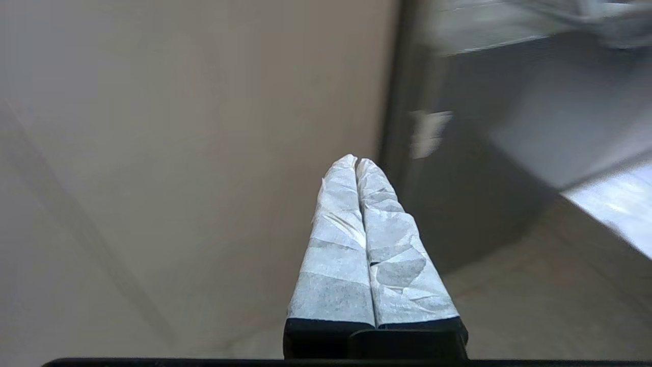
Tell me the distance from the viewpoint to the spot at (149,53). (in cm)
~39.0 cm
the spot at (512,290) further than 200 cm from cam
True or false?
false
Taking the spot at (47,25) as the reference, how far behind it is the spot at (247,319) in depth? (in cm)
~59.2 cm
The spot at (268,71) is how far from the camera? (in cm)
~48.2 cm
Which is nearer to the camera, would you say: the spot at (599,322) or the spot at (169,267)?
the spot at (169,267)
how far away is the spot at (149,53) from the spot at (47,25)
(in cm)
~9.3 cm
I'd like to know the distance between the spot at (599,322) and the spot at (268,71). (in cm)
~120.0 cm
